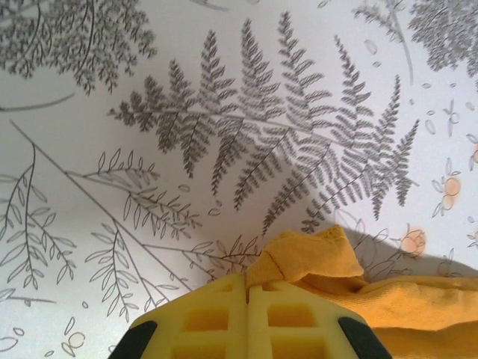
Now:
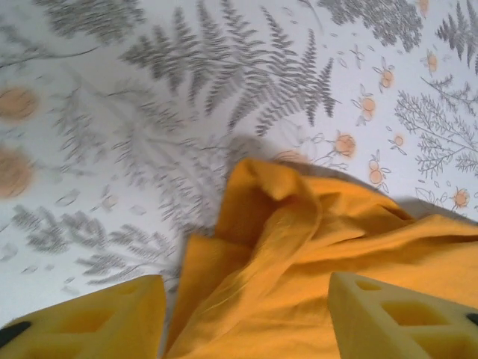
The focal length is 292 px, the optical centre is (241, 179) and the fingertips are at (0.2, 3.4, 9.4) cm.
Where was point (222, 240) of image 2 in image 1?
out of view
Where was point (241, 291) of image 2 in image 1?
out of view
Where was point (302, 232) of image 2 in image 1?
out of view
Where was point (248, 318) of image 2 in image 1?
out of view
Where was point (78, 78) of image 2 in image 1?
[37, 147]
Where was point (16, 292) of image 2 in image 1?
out of view
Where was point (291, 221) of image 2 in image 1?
out of view
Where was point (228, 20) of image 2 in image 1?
[284, 57]
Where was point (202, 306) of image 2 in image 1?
out of view
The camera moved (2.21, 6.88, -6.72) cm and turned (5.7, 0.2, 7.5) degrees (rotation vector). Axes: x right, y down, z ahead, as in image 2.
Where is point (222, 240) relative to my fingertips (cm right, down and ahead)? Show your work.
In image 1: out of view, so can't triangulate
Depth ≈ 18.6 cm
Right of the camera = (x − centre x) × depth / focal length = (222 − 241) × 18.6 / 292 = -1.2 cm
Down from the camera = (y − centre y) × depth / focal length = (240 − 179) × 18.6 / 292 = 3.9 cm
Offset = (right, down, depth) − fingertips = (-1.2, 3.9, 18.6) − (0.2, 3.4, 9.4) = (-1.4, 0.5, 9.2) cm
Between the fingers? no
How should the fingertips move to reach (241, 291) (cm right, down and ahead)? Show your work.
In image 1: out of view, so can't triangulate
Depth ≈ 14.9 cm
Right of the camera = (x − centre x) × depth / focal length = (241 − 241) × 14.9 / 292 = 0.0 cm
Down from the camera = (y − centre y) × depth / focal length = (291 − 179) × 14.9 / 292 = 5.7 cm
Offset = (right, down, depth) − fingertips = (0.0, 5.7, 14.9) − (0.2, 3.4, 9.4) = (-0.2, 2.3, 5.5) cm
Between the fingers? no
